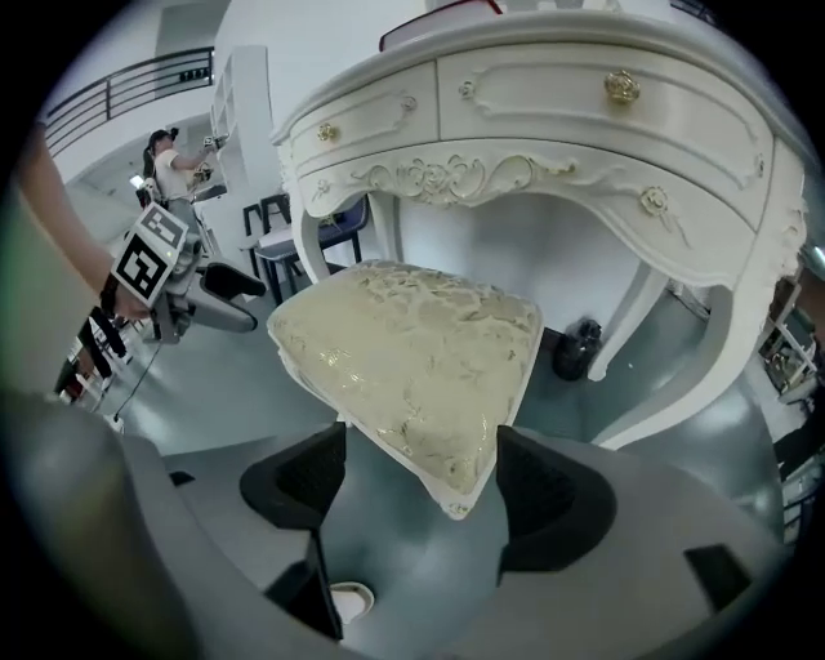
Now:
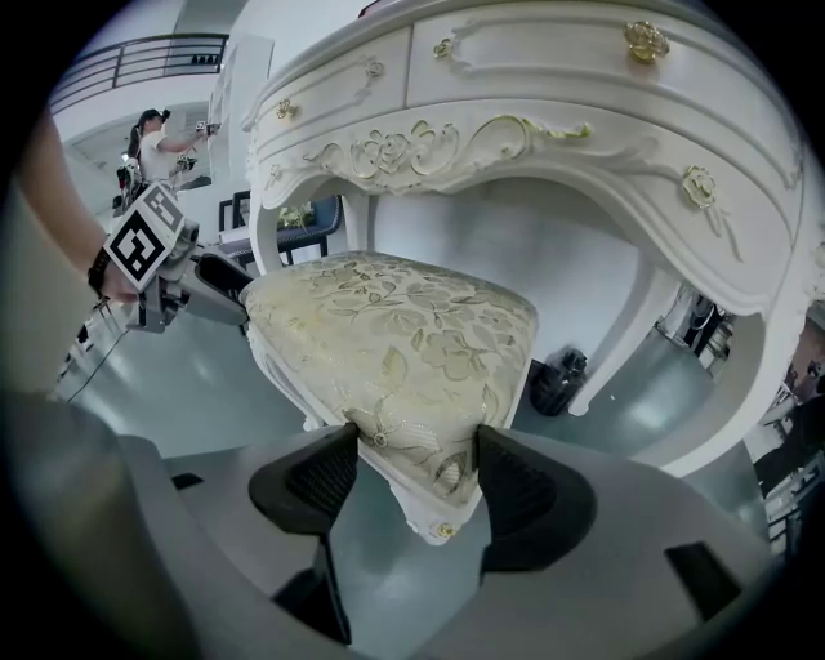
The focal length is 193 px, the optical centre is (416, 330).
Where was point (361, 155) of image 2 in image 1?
[406, 177]
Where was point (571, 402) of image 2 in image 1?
[589, 368]
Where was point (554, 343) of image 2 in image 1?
[572, 315]
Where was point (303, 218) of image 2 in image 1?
[333, 216]
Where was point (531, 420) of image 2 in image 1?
[553, 384]
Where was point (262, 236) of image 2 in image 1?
[306, 239]
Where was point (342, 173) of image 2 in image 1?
[390, 190]
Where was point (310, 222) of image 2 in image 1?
[339, 219]
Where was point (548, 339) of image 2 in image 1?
[565, 312]
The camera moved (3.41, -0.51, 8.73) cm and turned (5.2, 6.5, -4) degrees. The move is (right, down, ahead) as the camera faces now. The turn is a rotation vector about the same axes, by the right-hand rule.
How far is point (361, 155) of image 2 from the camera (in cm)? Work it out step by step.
In image 1: (406, 177)
Lens distortion: too large to triangulate
Depth by eye ~ 16.8 cm
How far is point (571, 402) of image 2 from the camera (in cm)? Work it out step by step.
In image 1: (589, 368)
Lens distortion: too large to triangulate
Depth by eye ~ 50.4 cm
